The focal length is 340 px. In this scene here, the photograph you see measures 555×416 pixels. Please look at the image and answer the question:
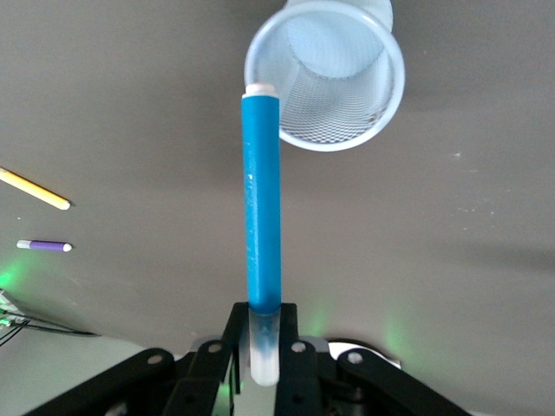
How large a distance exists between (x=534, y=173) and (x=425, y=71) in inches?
5.76

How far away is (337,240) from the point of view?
0.437 m

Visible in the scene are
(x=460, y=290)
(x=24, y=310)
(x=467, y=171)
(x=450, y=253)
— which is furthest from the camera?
(x=24, y=310)

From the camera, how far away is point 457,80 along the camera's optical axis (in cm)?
26.5

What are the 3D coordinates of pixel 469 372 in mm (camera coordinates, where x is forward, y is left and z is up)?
(607, -346, -298)

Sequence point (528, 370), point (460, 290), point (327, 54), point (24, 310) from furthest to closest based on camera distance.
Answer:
1. point (24, 310)
2. point (528, 370)
3. point (460, 290)
4. point (327, 54)

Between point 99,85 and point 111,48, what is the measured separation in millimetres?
50

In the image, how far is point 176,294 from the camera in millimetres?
669

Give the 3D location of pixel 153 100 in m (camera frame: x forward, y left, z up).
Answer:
(0.350, 0.133, 0.114)

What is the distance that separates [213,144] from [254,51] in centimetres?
20.0

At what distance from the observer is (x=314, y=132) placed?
228mm

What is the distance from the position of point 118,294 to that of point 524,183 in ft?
2.493

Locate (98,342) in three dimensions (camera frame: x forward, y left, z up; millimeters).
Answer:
(1013, 553, -407)

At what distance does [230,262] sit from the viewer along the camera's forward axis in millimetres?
537

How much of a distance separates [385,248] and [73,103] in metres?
0.410

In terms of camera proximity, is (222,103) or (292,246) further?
(292,246)

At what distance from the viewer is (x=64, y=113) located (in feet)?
1.295

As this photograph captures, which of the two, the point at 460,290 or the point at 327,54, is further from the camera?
the point at 460,290

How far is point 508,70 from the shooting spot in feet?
0.825

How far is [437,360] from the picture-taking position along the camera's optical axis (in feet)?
1.985

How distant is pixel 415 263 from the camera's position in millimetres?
433

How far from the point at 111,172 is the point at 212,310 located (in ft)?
1.168

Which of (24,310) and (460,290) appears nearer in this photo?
(460,290)
